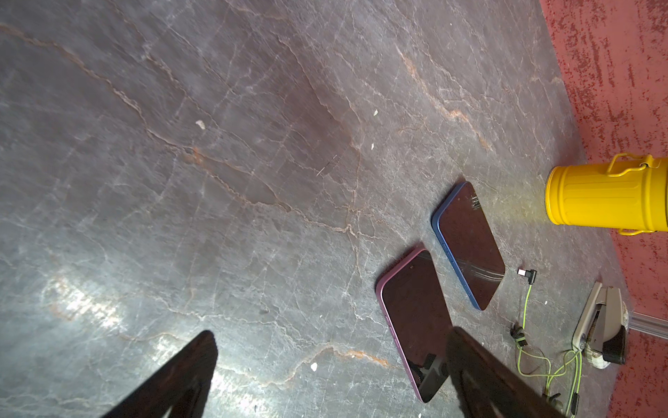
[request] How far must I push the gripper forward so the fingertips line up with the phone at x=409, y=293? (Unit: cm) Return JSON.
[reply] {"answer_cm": 10}
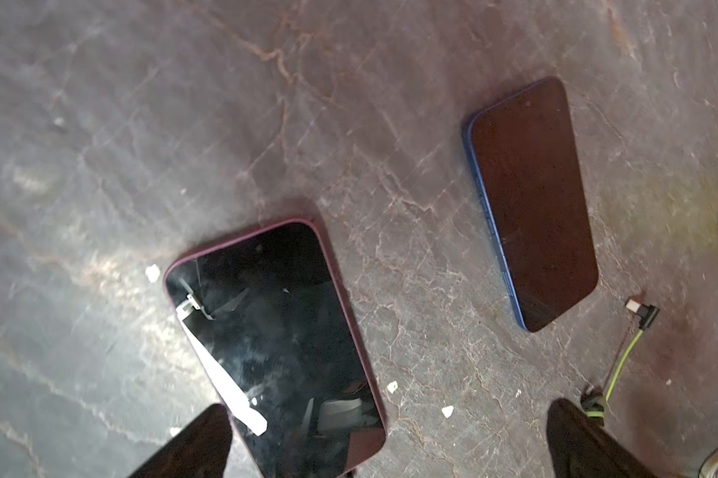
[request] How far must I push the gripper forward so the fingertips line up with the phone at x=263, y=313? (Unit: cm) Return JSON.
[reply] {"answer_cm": 7}
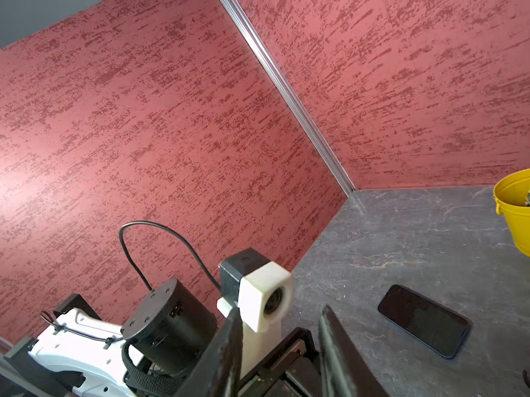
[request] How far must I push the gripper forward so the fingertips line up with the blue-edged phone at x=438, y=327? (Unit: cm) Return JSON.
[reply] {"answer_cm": 19}
